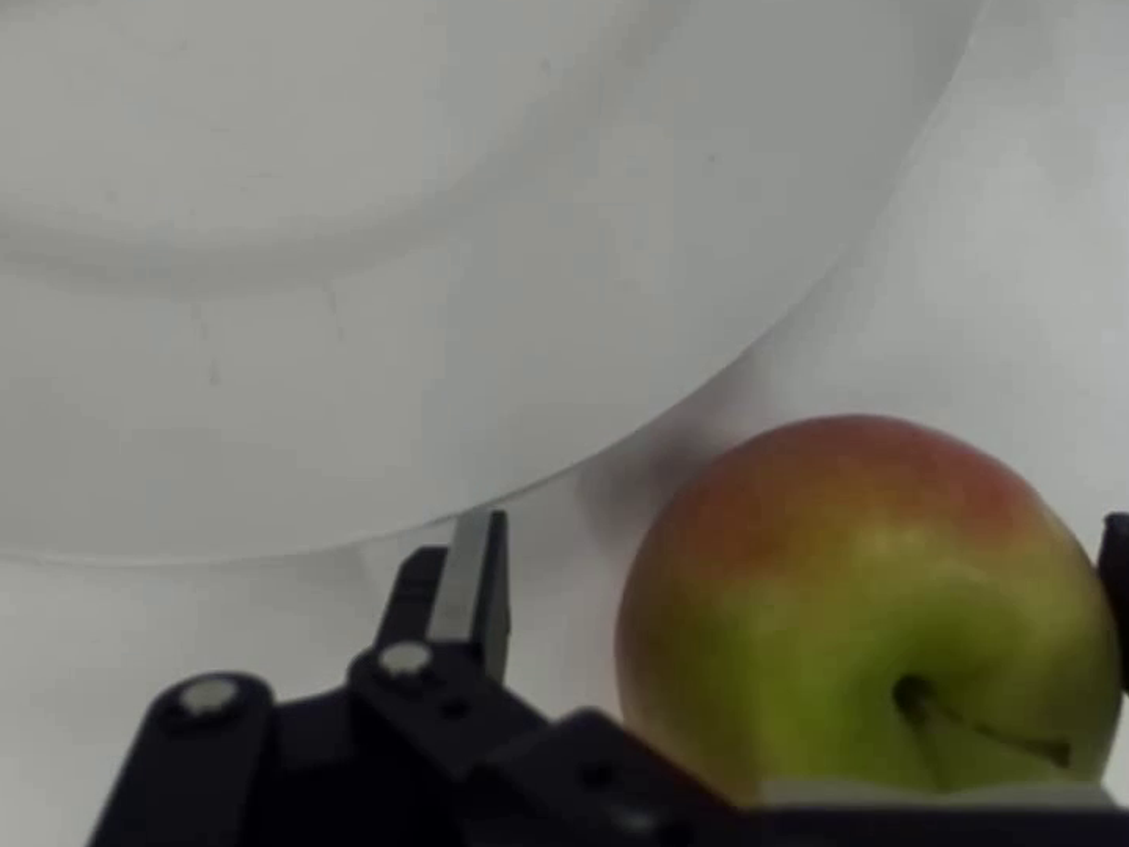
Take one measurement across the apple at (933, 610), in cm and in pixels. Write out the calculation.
Real size ≈ 6.6 cm
Endpoints: (619, 610), (1110, 610)
Size in the image = 1110 - 619 = 491 px
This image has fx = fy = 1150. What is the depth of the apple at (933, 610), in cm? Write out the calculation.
Depth = focal length × real size / size in the image = 1150 × 6.6 / 491 = 15.5 cm
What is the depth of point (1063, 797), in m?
0.111
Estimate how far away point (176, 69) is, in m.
0.187
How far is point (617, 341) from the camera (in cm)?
19.5
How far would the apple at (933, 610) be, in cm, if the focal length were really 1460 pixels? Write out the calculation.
Depth = focal length × real size / size in the image = 1460 × 6.6 / 491 = 19.6 cm
